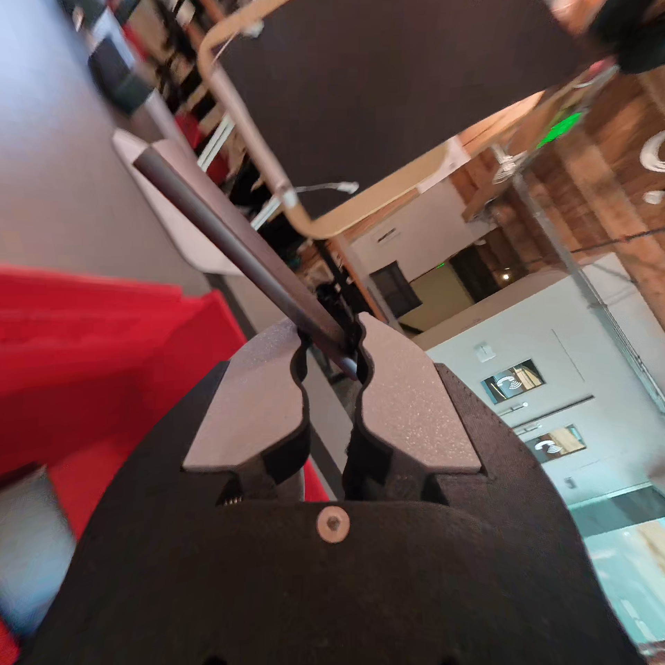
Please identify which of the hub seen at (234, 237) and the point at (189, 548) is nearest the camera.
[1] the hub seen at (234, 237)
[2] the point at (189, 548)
2
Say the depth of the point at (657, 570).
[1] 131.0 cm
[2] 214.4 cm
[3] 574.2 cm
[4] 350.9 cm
4
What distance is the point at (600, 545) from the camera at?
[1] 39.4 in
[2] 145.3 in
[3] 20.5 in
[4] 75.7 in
2
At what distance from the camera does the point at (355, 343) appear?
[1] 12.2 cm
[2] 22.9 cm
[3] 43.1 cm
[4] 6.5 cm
1
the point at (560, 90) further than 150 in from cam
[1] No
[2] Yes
1
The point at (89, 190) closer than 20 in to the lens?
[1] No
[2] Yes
2
